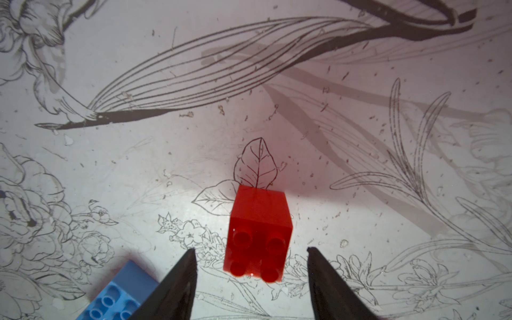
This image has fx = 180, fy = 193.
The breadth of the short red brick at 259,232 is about 3.1 centimetres.
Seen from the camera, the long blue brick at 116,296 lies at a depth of 12.7 centimetres.
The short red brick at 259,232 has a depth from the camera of 8.9 centimetres.
